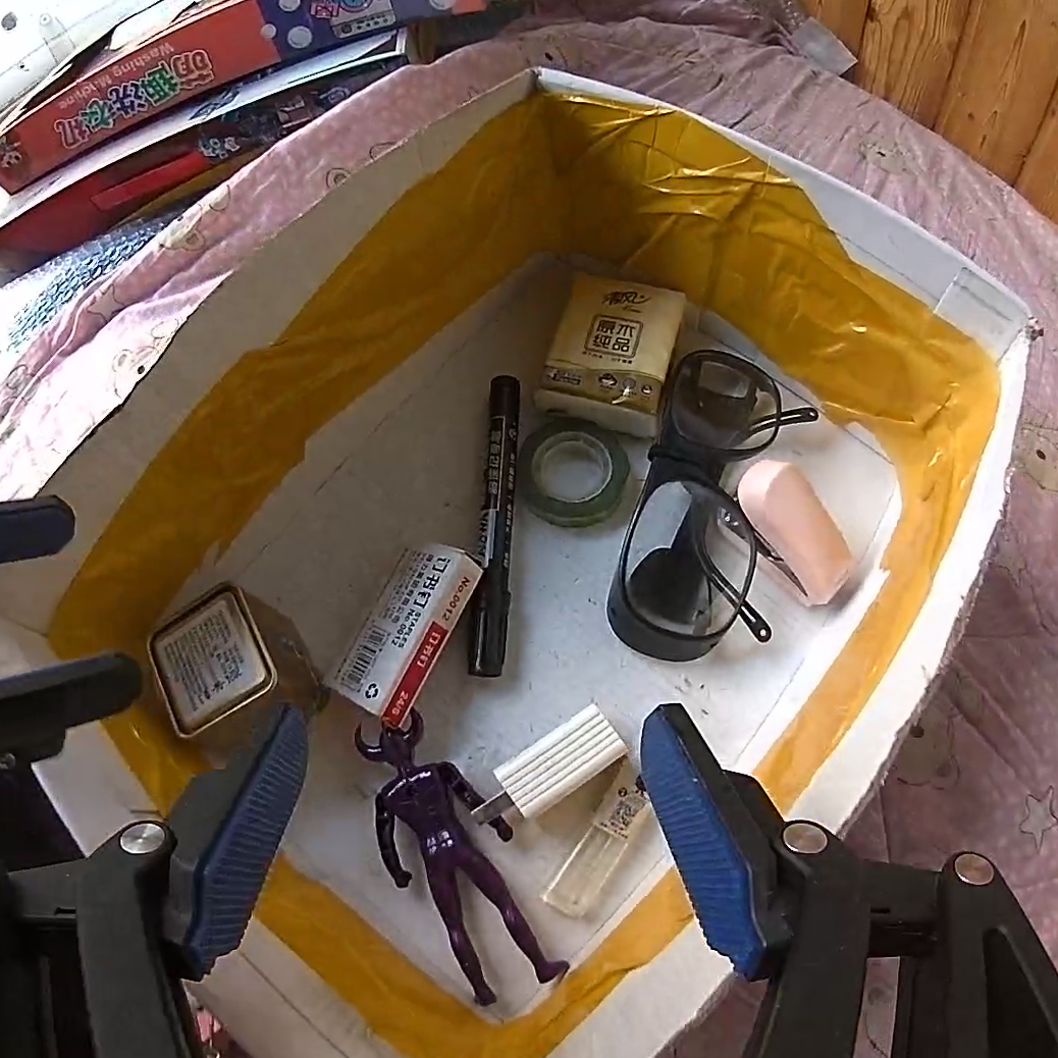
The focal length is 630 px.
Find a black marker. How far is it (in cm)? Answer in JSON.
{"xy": [494, 527], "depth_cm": 25.0}
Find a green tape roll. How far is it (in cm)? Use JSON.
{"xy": [581, 471], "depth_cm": 26.1}
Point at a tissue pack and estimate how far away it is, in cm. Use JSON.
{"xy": [614, 340], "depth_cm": 26.0}
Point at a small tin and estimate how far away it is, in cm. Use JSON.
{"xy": [214, 659], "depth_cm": 20.7}
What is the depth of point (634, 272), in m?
0.280
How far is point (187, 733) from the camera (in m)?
0.199
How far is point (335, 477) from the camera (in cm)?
28.4
